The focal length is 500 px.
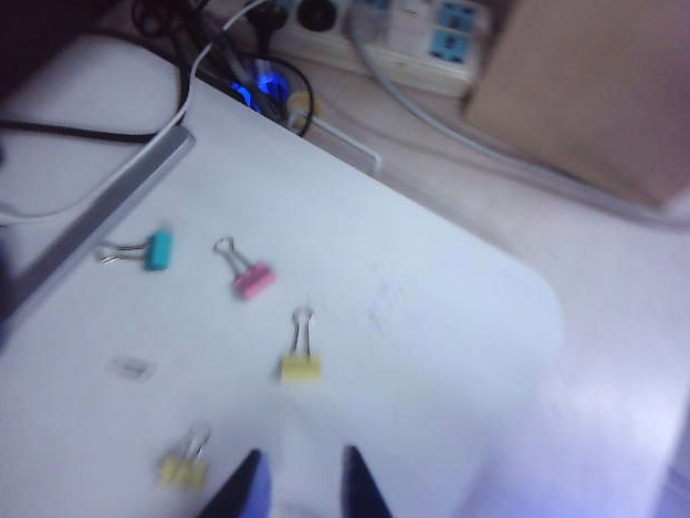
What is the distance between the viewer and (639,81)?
36.0 centimetres

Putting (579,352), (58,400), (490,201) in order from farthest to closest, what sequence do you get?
1. (490,201)
2. (579,352)
3. (58,400)

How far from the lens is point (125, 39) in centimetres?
41.1

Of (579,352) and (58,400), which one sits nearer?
(58,400)

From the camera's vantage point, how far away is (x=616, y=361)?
1.351ft

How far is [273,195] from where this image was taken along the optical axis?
0.376 metres

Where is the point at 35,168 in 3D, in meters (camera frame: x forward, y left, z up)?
(0.369, 0.223, 0.065)

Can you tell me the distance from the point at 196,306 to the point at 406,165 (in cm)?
23.1

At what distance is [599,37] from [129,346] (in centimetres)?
38.2

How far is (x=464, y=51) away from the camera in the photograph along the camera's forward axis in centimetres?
47.1

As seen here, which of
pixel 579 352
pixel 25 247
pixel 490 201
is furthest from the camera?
pixel 490 201

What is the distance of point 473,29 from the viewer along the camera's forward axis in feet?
1.578

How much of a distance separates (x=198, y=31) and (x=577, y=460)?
1.527ft

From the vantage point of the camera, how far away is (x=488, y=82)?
1.412 feet

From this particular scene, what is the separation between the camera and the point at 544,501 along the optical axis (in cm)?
36.9

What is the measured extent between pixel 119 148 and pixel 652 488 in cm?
47.6

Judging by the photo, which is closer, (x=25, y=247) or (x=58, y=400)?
(x=58, y=400)

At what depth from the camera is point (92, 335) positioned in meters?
0.332

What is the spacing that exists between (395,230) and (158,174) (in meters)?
0.178

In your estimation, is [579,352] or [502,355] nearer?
[502,355]

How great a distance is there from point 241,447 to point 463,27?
1.370ft

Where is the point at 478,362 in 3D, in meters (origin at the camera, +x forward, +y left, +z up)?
(0.344, -0.092, -0.071)

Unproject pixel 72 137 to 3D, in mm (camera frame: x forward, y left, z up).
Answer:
(379, 202, 90)
